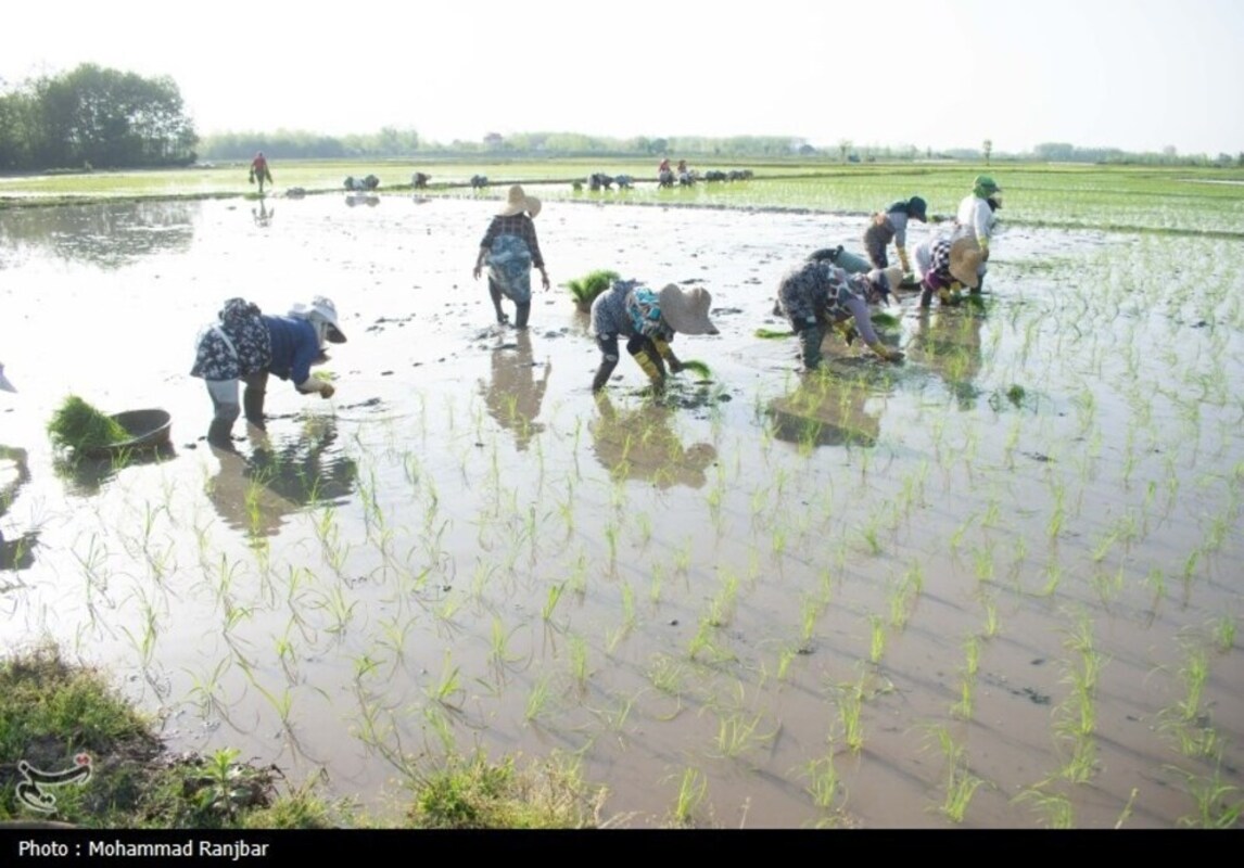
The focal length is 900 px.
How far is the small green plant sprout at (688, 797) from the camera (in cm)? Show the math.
Opposite edges: (697, 768), (679, 826)
Actual size ≈ 15.1 cm
Size in the image = √((697 − 679)² + (826 − 768)²) = 61 px
Depth = focal length × actual size ÷ size in the image = 900 × 15.1 ÷ 61 = 222.8 cm
